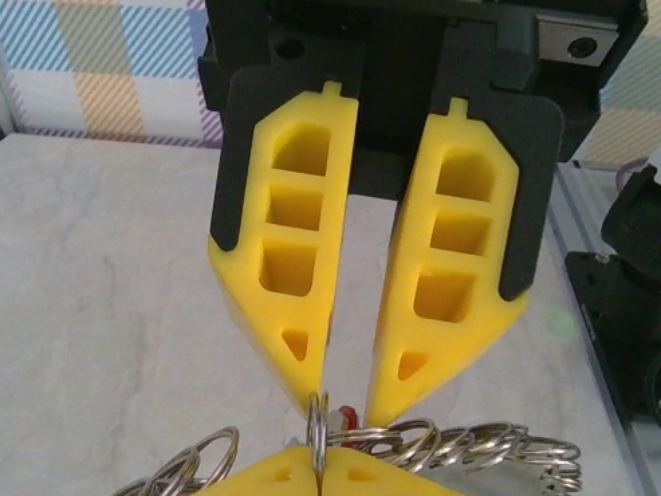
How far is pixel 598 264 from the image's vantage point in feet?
1.758

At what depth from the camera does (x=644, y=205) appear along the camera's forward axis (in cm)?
39.3

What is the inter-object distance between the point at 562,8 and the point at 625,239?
13.34 inches

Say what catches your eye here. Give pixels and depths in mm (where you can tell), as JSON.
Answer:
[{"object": "table", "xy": [55, 263], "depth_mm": 520}, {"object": "keyring", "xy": [319, 425]}]

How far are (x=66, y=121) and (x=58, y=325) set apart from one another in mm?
431

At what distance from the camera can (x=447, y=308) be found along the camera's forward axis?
0.357 feet

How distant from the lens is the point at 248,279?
0.100 meters

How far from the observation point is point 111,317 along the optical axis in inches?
18.33

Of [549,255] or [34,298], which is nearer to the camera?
[34,298]

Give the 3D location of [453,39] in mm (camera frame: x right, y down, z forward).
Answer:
(24, -41, 107)

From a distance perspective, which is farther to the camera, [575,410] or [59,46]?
[59,46]

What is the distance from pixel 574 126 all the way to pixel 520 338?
36.5cm

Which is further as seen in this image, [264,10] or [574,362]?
[574,362]

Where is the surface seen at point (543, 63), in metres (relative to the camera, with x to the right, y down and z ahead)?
(0.051, -0.044, 0.130)

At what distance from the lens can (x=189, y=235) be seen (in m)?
0.561

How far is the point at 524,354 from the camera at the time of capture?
0.451 m

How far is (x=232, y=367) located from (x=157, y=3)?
485mm

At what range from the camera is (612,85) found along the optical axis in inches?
25.95
